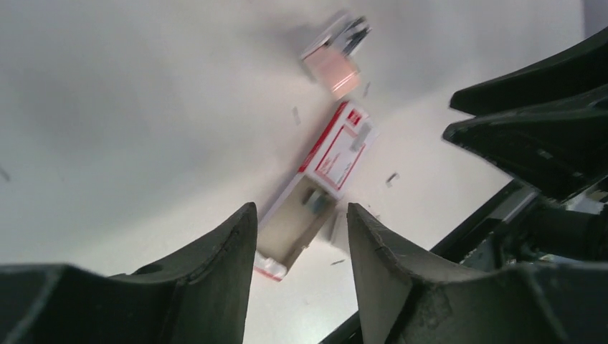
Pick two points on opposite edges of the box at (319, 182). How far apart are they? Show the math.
Physical span ≈ 14.1 cm
Opposite edges: (258, 271), (367, 114)
Apparent span = √((367 - 258)² + (271 - 114)²) = 191 px
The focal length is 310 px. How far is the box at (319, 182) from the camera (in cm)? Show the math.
Distance = focal length · physical span / apparent span = 310 · 14.1 / 191 = 22.9 cm
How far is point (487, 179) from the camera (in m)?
0.371
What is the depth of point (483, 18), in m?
0.343
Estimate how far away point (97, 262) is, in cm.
16.4
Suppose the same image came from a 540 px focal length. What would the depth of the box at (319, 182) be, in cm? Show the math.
Distance = focal length · physical span / apparent span = 540 · 14.1 / 191 = 39.9 cm
